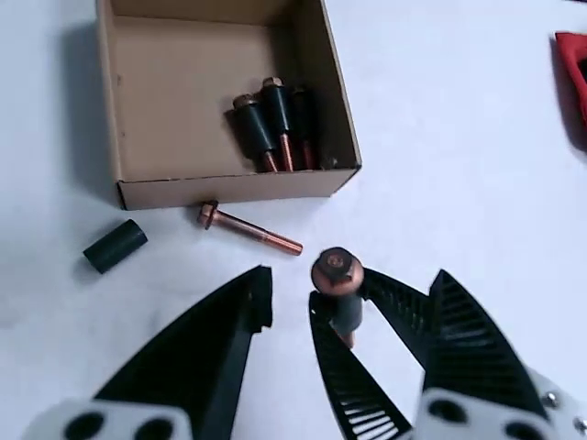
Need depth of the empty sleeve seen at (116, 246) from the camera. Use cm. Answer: 25.6 centimetres
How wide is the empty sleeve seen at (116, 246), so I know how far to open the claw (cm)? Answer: 1.9 centimetres
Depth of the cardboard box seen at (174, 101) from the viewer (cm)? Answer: 31.4 centimetres
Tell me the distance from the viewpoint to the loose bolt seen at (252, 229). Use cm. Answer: 29.3 centimetres
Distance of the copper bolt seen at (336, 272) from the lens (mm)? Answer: 166 millimetres
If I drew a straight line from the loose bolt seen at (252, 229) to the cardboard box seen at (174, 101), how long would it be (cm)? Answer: 11.6 centimetres
